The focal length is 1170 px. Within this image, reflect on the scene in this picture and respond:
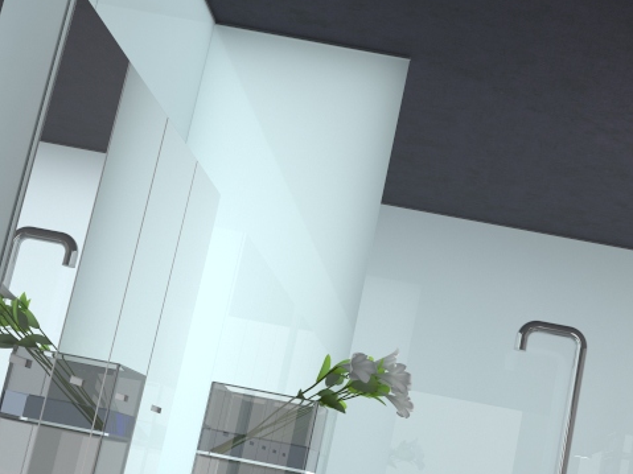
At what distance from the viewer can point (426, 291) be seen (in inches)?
432

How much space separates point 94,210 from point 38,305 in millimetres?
551

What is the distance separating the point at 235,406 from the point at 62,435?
5.00ft

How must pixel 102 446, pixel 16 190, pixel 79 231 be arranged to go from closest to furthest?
pixel 16 190, pixel 79 231, pixel 102 446

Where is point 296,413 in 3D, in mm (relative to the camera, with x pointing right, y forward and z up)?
(-103, 6210, -937)

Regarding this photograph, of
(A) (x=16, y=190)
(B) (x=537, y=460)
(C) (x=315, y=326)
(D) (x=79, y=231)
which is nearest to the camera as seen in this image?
(A) (x=16, y=190)

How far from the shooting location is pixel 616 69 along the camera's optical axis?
6.89 metres

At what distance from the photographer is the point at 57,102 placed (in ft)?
13.7

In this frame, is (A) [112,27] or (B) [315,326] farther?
(B) [315,326]

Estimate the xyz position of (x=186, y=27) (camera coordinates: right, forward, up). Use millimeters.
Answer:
(-746, 7023, 1223)

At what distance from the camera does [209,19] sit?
7479 mm

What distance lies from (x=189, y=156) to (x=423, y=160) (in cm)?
386

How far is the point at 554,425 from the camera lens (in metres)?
10.6

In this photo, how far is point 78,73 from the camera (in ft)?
14.2

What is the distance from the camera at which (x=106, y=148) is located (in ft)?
15.6

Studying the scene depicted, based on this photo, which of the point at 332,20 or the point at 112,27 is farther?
the point at 332,20

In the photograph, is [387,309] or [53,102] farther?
[387,309]

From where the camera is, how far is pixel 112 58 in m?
4.66

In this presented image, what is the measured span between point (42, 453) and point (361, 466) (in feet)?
20.7

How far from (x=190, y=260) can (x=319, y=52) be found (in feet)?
5.98

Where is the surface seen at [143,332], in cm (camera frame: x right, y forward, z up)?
(-83, 576, -46)

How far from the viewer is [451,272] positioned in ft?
36.1

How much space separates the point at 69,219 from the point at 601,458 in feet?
23.7
